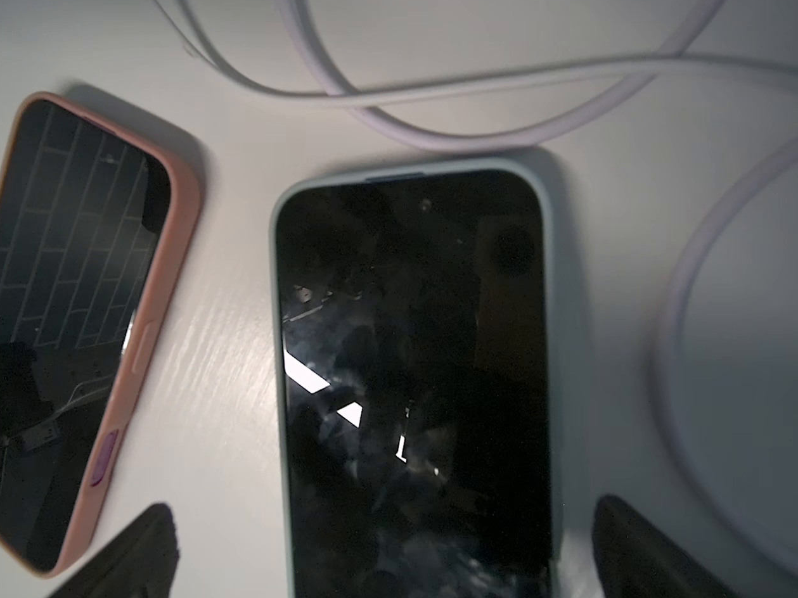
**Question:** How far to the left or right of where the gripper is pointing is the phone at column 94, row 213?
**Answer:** left 3.6 inches

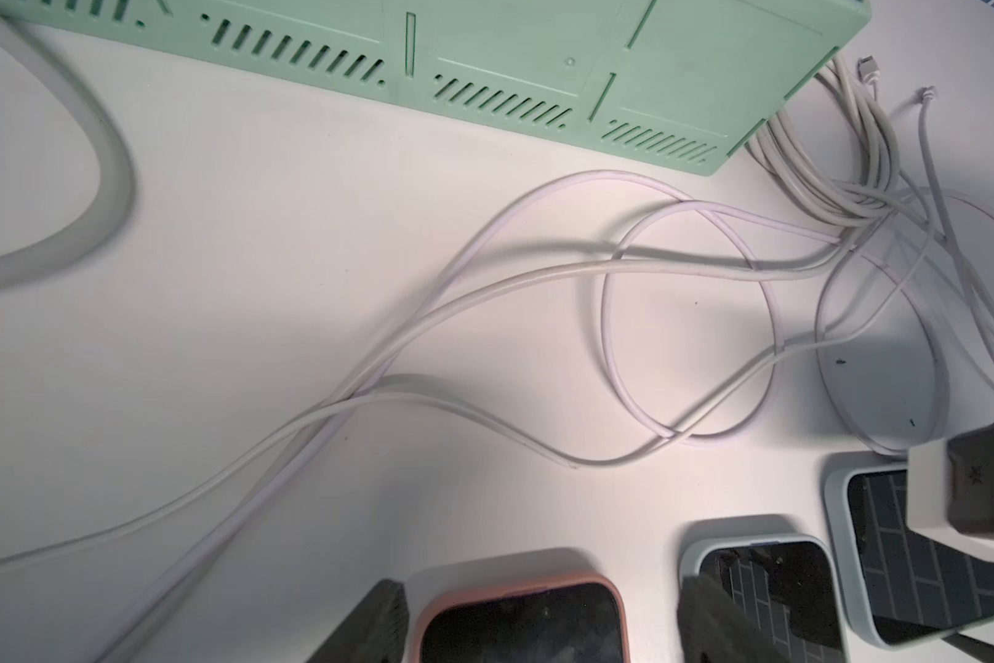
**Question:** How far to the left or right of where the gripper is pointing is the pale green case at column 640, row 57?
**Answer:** right 1.5 inches

